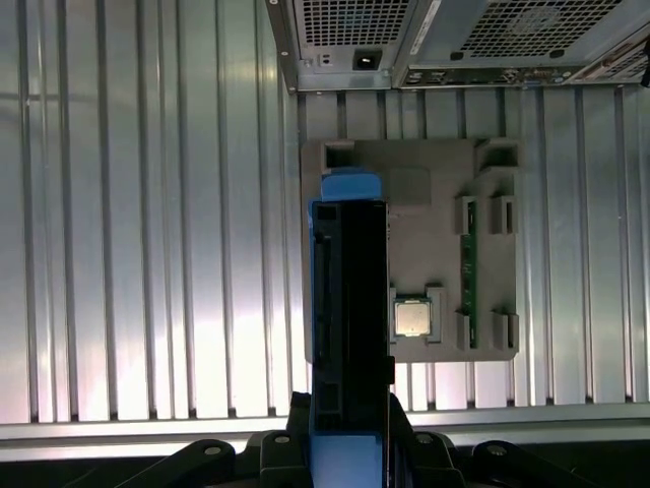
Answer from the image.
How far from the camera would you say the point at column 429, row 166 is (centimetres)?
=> 39.2
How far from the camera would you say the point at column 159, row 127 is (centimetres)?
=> 39.7
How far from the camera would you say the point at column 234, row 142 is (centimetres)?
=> 39.7
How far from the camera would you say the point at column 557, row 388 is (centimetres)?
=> 40.1
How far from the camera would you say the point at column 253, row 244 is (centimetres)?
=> 39.8
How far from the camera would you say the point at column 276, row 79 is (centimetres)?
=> 39.7
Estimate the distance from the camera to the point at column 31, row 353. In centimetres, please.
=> 39.9
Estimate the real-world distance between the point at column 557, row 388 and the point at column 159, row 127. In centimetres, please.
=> 47.6
